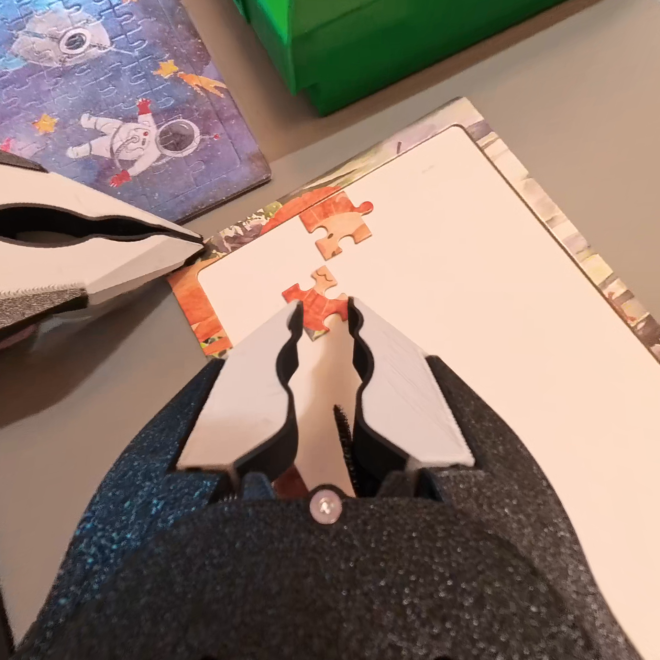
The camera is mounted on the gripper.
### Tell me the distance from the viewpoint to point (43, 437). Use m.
0.153 m

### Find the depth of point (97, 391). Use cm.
15.6 cm

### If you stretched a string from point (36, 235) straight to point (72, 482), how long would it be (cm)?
12.7 cm

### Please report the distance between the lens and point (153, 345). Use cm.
16.0 cm

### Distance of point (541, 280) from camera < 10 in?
Yes

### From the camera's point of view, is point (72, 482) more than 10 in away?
No

